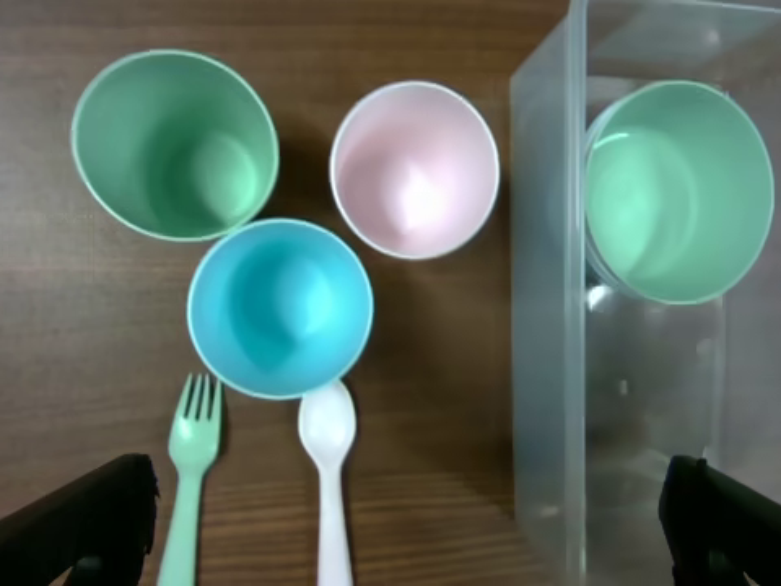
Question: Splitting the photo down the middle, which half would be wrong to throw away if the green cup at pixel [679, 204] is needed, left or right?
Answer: right

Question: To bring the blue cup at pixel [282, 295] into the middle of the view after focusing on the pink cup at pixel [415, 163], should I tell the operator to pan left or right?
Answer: left

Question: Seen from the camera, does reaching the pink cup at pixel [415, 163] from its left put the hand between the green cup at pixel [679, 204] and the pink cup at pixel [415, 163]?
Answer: no

